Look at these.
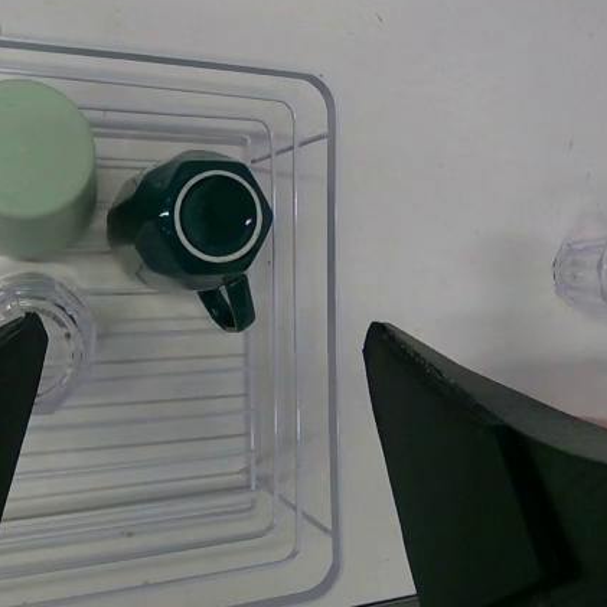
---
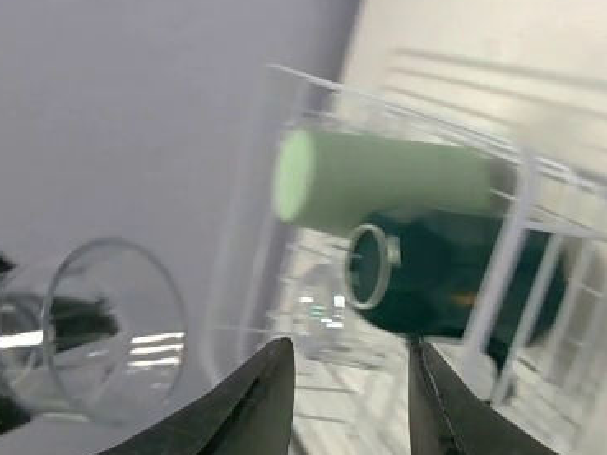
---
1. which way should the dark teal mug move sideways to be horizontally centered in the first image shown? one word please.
right
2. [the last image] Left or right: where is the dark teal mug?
right
